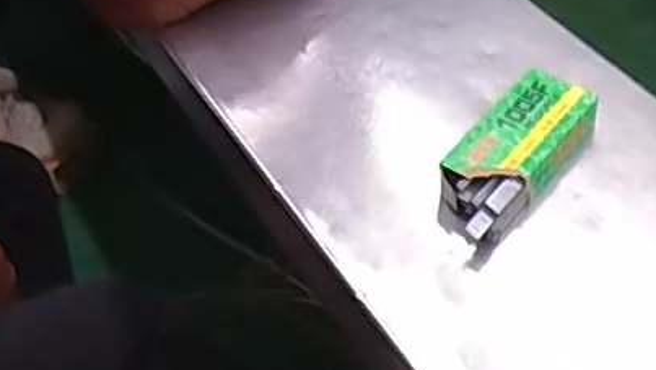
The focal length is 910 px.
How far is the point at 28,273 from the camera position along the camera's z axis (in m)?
0.996

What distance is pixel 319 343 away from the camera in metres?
1.066

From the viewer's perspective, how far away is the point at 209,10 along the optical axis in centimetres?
68.6

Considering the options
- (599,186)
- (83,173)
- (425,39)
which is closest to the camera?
(599,186)

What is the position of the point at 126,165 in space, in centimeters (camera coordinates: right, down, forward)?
(-34.4, -3.4, 157.3)

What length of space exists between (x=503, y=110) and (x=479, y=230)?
3.37 inches

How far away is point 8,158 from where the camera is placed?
991 mm

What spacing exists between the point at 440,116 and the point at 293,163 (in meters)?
0.106

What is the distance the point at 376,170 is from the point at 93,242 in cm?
105.0

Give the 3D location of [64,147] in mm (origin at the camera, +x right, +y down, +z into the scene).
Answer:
(-428, -62, 1500)

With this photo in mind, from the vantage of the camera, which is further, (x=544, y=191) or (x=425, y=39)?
(x=425, y=39)

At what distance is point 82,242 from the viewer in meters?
1.511

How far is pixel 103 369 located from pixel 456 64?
33.5 centimetres

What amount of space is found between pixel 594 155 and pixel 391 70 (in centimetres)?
15.6

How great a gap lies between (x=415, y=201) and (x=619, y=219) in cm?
12.4

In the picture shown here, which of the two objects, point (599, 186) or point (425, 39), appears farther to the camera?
point (425, 39)

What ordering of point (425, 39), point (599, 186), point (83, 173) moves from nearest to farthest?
1. point (599, 186)
2. point (425, 39)
3. point (83, 173)

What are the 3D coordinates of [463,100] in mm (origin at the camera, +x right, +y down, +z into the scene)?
(93, -58, 614)

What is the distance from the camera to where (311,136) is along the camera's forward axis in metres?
0.599

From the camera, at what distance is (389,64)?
640 mm

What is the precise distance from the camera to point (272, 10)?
0.685 meters

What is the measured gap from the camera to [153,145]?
1581mm
